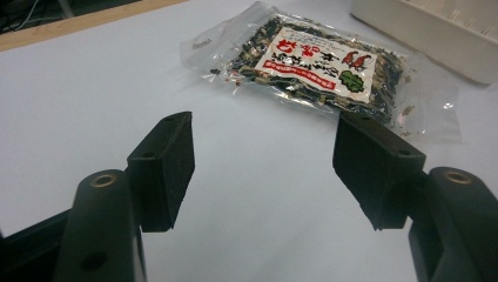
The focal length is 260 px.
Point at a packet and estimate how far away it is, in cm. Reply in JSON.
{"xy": [270, 51], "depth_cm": 28.8}
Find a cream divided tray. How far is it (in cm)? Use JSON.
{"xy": [449, 27], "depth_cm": 29.3}
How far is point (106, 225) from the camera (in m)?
0.06
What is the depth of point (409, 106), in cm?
25.1
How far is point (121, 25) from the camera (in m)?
0.33
